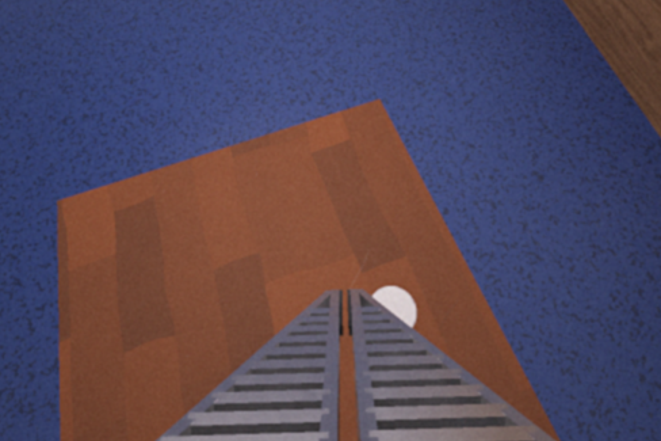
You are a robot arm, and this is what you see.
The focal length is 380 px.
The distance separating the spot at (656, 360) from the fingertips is 0.275 meters.
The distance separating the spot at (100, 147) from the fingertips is 0.338 meters.
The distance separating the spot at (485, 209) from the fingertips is 0.224 meters.
